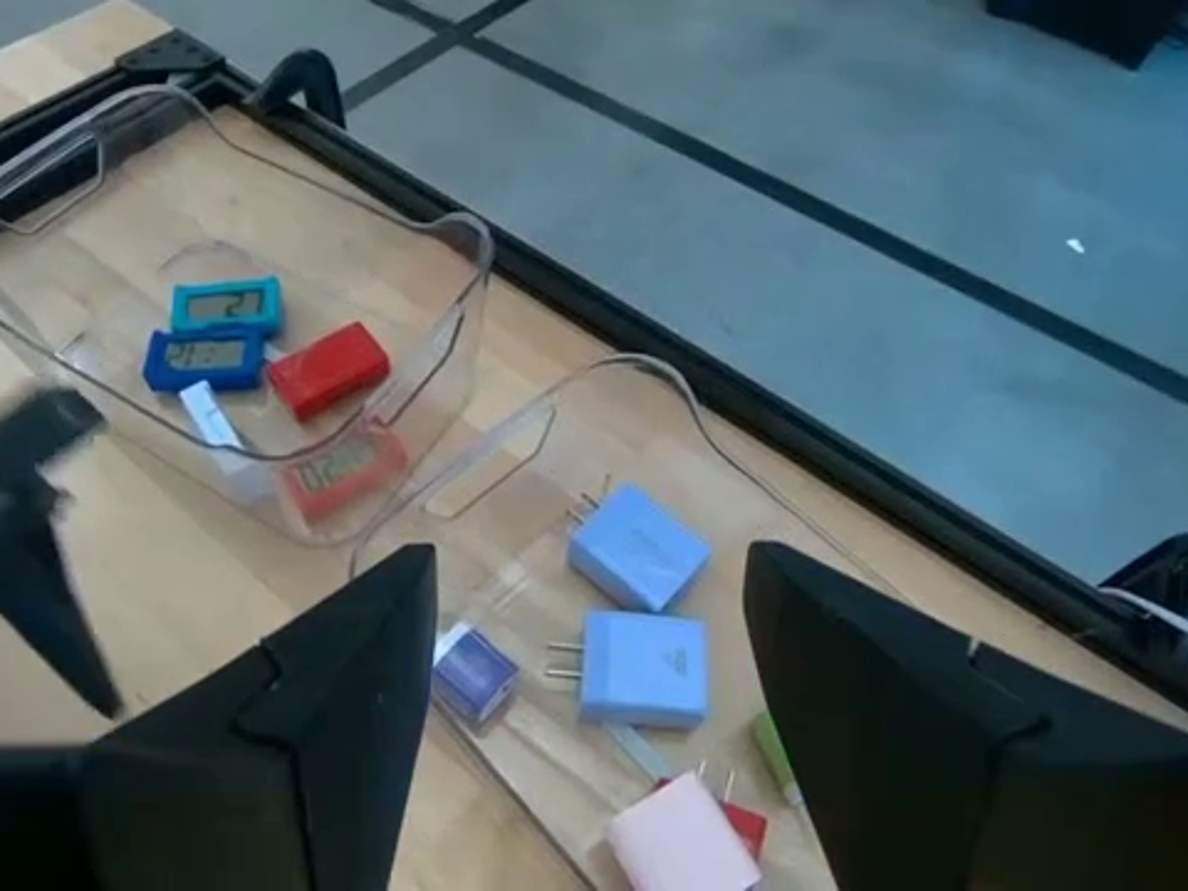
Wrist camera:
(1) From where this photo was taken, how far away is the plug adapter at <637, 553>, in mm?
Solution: about 392 millimetres
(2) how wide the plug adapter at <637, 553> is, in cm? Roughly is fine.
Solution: about 6 centimetres
